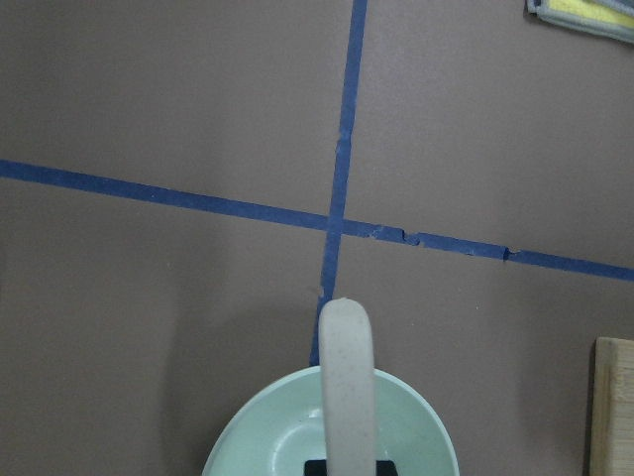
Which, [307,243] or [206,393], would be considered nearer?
[206,393]

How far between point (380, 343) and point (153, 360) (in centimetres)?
14.0

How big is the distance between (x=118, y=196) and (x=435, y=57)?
23.4 cm

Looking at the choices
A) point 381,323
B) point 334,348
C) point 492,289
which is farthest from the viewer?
point 492,289

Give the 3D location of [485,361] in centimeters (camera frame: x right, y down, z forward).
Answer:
(11.4, 8.2, 31.3)

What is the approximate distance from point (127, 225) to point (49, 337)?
0.246 ft

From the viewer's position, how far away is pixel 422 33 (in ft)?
1.075

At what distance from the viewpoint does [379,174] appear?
30.9 cm

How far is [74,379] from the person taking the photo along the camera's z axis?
258mm

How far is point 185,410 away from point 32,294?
10.8 cm

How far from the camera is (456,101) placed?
0.327m

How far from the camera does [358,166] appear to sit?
0.307m

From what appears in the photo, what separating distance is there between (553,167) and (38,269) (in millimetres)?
348

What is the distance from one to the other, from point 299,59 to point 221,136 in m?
0.075

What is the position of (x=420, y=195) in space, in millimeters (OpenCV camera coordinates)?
(70, -31, 314)

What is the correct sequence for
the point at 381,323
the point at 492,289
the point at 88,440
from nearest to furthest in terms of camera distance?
1. the point at 88,440
2. the point at 381,323
3. the point at 492,289

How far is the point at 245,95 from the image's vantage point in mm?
295

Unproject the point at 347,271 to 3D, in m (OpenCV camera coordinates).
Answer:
(0.019, 0.020, 0.298)

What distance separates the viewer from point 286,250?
0.291 m

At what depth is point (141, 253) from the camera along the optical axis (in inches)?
10.70

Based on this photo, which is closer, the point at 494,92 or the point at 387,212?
the point at 387,212

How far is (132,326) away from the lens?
0.876 feet

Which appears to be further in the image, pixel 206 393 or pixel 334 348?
pixel 206 393
